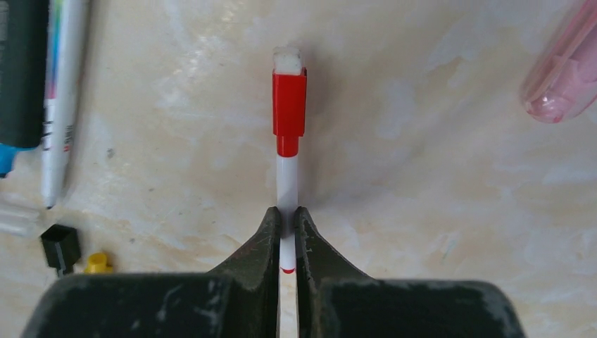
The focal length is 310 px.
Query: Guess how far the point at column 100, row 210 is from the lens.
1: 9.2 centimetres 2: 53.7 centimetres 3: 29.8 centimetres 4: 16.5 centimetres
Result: 4
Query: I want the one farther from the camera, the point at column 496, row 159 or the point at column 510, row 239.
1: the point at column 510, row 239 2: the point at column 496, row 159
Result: 1
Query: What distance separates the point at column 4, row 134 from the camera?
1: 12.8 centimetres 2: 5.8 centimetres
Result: 1
